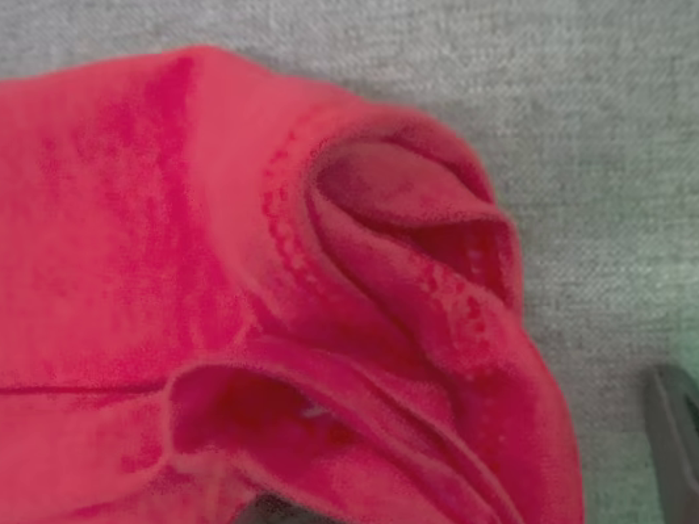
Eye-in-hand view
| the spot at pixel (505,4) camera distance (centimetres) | 9 |
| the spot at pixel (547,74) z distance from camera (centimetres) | 9 |
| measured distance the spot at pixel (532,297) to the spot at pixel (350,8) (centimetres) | 5 |
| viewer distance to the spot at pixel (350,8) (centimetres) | 10 |
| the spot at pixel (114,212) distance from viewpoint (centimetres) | 11 |
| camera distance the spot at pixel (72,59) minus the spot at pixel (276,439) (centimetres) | 3 |
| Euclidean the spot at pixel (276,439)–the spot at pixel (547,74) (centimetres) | 6 |
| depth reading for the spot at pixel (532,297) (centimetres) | 9 |
